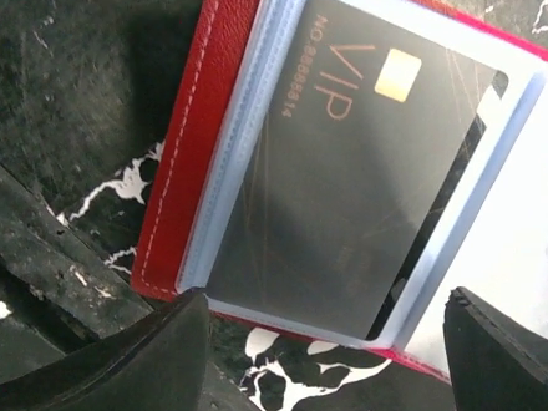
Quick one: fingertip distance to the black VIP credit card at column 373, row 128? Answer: 0.048 m.
